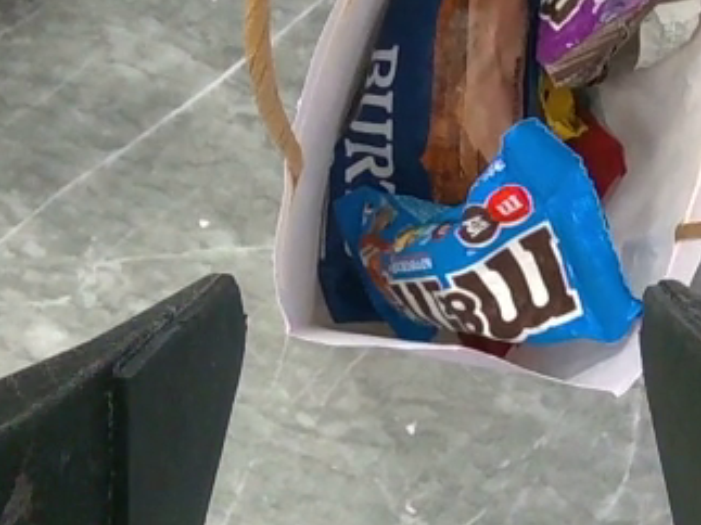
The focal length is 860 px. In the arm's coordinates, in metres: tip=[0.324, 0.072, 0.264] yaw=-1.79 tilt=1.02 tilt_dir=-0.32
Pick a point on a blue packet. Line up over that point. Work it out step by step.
Blue packet: at (513, 265)
Spot straight below the gripper: (405, 290)
Error right in the picture ≈ 0.027 m
Error up in the picture ≈ 0.007 m
Picture right, in the arm's axes = (cos(yaw), sin(yaw)) = (cos(-1.79), sin(-1.79)) = (-0.217, -0.976)
Picture up, in the arm's axes = (-sin(yaw), cos(yaw)) = (0.976, -0.217)
Move = error right × picture right + error up × picture up = 0.027 × (-0.217, -0.976) + 0.007 × (0.976, -0.217) = (0.001, -0.028) m
New position = tip + move = (0.324, 0.072) + (0.001, -0.028) = (0.325, 0.044) m
Length of the move = √(0.001² + (-0.028)²) = 0.028 m
Lined up to begin with (within 0.02 m)? 0.028 ≥ 0.02, so no
